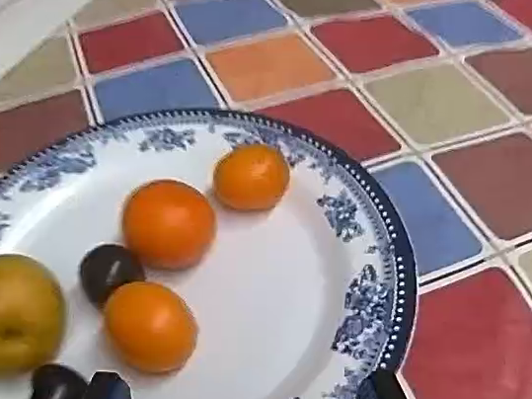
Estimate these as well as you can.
Tell me whether the blue-rimmed plate at [302, 294] is left or right of the yellow-green fruit at [6, 317] in the image.
Answer:
right
If the robot picked up the orange at [171, 223] and carried it over to the blue-rimmed plate at [302, 294], would it move up or down in the image?
Answer:
down
Compared with the yellow-green fruit at [6, 317], is the orange at [171, 223] further right or left in the photo?
Answer:
right
